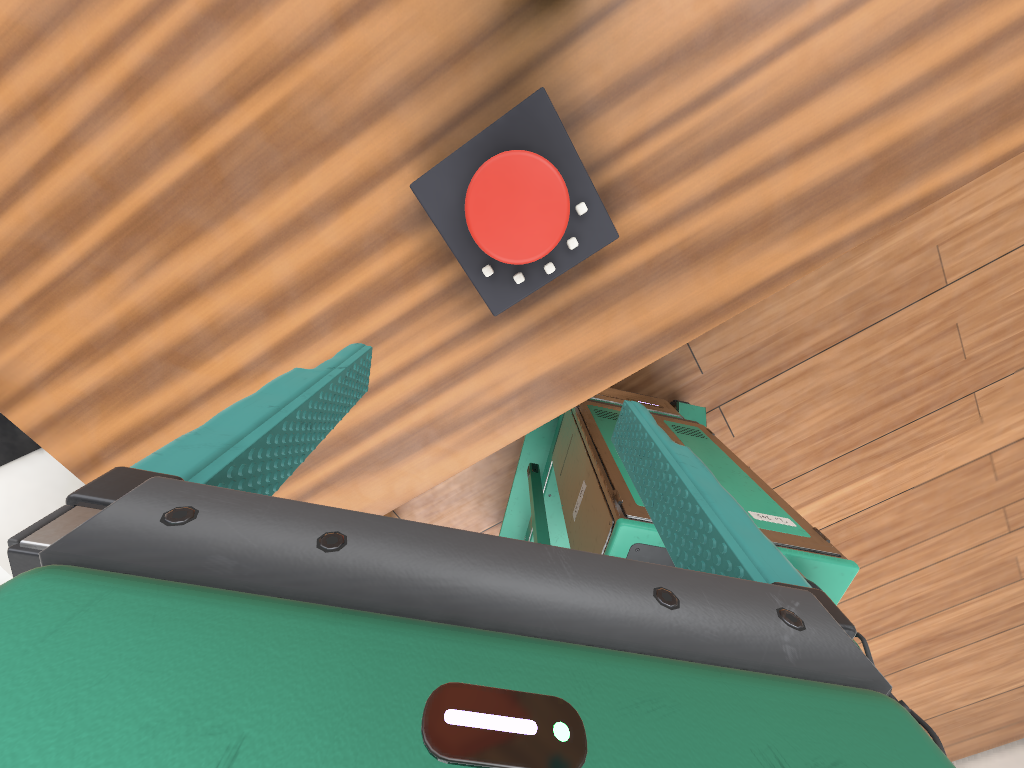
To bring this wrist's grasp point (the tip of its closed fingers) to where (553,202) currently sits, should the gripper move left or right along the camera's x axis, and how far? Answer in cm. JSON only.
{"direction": "right", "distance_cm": 3.7}

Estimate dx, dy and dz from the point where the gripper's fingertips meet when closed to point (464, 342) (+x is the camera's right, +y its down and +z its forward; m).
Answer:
(-0.039, -0.046, 0.188)

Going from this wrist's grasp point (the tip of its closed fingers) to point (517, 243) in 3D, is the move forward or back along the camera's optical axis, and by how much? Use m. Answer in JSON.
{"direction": "forward", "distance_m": 0.088}

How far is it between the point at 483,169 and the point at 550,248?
7.1cm

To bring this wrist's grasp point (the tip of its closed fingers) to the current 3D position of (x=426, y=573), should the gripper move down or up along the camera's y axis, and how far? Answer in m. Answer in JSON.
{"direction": "down", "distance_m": 0.025}

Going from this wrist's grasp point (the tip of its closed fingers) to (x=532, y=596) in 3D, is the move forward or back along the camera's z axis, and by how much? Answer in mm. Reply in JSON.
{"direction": "back", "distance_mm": 142}

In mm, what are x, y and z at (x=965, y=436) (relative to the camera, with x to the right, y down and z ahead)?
(1607, 186, 1434)

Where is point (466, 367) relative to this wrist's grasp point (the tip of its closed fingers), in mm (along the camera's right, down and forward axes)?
(-38, -22, 197)

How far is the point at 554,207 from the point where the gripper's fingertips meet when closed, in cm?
15.9

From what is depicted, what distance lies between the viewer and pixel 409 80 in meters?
0.322

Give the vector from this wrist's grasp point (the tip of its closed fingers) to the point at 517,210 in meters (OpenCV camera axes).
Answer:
(0.012, -0.129, 0.081)

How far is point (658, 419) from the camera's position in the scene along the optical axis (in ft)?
3.540

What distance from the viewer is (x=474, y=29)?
312 millimetres

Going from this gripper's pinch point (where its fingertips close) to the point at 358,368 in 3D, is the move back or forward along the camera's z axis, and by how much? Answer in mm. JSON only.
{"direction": "back", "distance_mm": 28}

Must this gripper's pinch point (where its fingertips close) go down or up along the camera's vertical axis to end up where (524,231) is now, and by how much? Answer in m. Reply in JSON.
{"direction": "up", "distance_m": 0.116}

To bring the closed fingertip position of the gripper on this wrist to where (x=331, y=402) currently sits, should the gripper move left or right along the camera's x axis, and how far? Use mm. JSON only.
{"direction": "left", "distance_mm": 62}

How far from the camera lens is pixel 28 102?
1.066 feet

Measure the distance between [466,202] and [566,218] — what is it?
0.237ft

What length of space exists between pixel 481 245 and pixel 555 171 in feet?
0.235

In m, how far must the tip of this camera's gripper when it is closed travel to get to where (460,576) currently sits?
0.144
